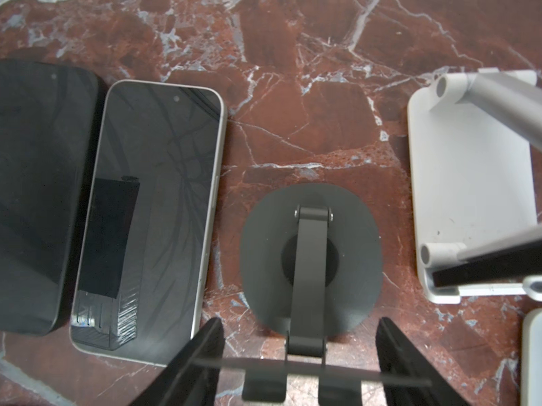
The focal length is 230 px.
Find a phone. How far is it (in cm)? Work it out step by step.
Location: (144, 257)
Opposite edges: (88, 211), (211, 230)
Span in pixels = √((211 - 88)² + (230 - 211)²) = 124 px
Physical span ≈ 7.2 cm
Depth = focal length · physical span / span in pixels = 230 · 7.2 / 124 = 13.4 cm
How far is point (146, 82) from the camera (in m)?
0.133
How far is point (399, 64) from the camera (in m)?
0.140
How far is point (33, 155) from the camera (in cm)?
13.2
